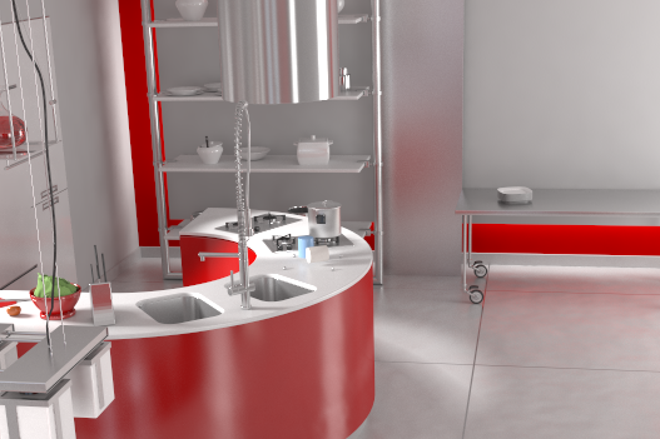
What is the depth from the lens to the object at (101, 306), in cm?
488.2
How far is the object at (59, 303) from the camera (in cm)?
499.7
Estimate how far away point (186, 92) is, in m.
7.998
